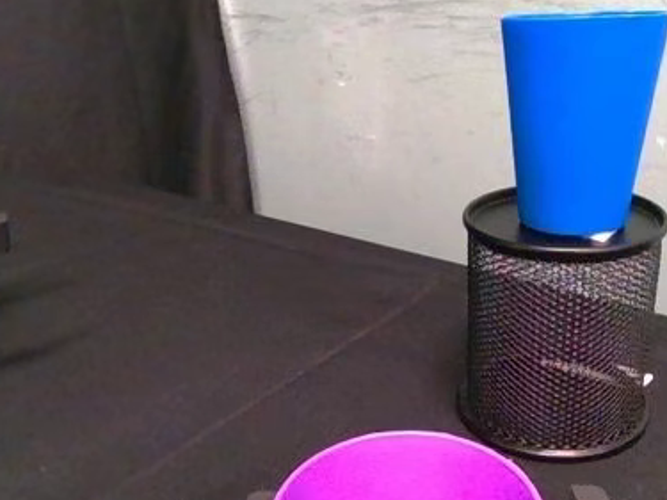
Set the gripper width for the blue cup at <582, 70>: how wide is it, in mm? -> 50 millimeters.
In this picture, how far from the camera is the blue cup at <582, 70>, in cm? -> 24.9 centimeters.
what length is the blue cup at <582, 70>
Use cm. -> 8.5 centimeters.
